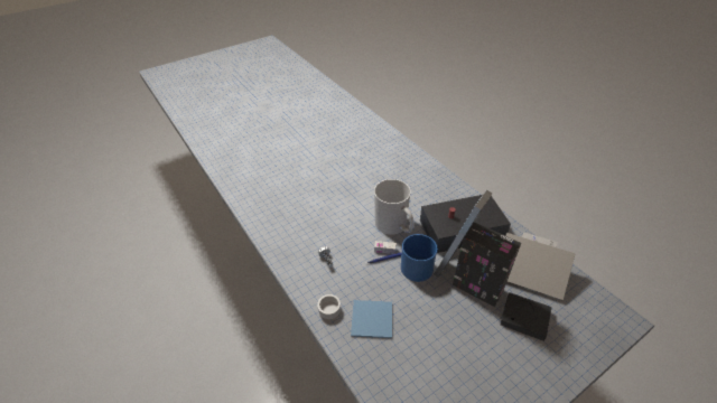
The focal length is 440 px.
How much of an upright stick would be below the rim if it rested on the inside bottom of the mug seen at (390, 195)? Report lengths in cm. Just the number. 10
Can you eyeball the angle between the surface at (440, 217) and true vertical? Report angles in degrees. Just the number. 90
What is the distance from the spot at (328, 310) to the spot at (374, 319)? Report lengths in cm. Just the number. 10
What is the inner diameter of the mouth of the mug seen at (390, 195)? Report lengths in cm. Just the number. 8
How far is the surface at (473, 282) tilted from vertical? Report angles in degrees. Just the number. 0
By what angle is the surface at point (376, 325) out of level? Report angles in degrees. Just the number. 0
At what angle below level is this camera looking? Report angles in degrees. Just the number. 44
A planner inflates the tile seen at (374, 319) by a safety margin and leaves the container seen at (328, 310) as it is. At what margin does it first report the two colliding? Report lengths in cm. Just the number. 3
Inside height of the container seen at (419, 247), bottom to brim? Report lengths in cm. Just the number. 7
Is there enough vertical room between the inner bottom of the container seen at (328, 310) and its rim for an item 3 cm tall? no
